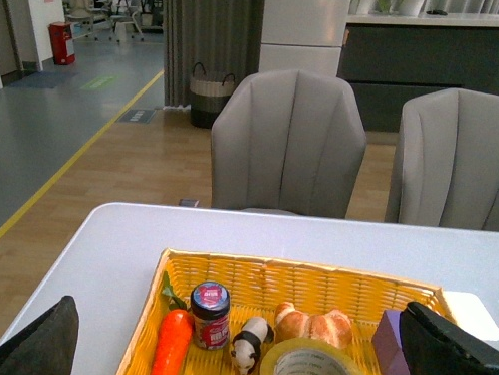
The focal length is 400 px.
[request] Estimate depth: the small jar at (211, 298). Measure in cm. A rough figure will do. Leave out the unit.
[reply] 47
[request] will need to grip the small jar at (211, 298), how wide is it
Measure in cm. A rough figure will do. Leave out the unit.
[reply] 4
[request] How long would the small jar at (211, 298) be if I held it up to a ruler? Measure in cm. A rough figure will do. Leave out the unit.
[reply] 9
